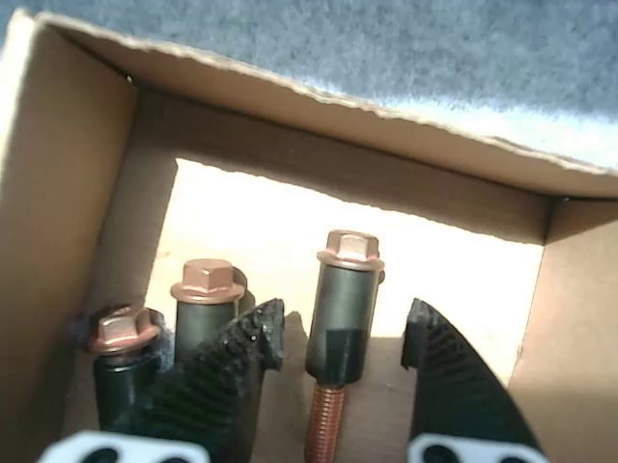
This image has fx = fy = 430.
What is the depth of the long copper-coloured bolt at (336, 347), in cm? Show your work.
Real size ≈ 1.6 cm
Edges: (308, 344), (365, 351)
Size in pixels = √((365 - 308)² + (351 - 344)²) = 57 px
Depth = focal length × real size / size in pixels = 430 × 1.6 / 57 = 12.1 cm
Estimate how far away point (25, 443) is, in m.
0.117
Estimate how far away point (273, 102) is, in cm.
10.8
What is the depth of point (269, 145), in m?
0.138
